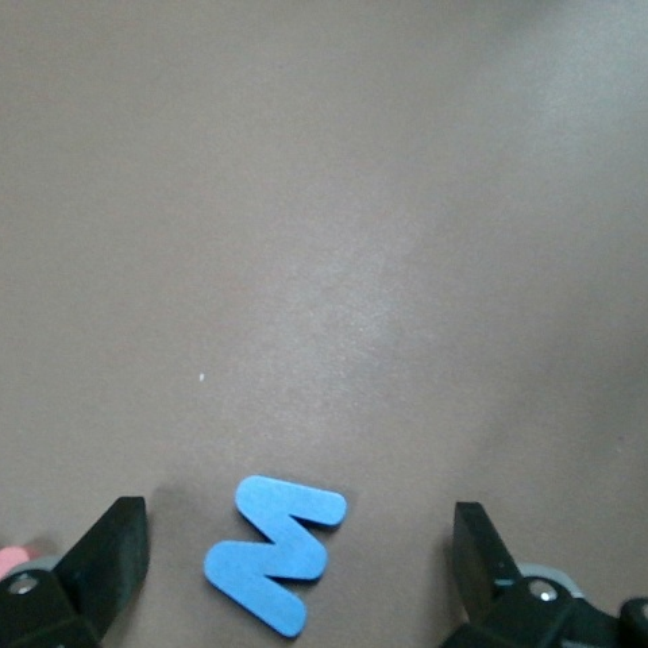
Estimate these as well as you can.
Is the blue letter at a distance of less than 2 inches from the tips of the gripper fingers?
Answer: yes
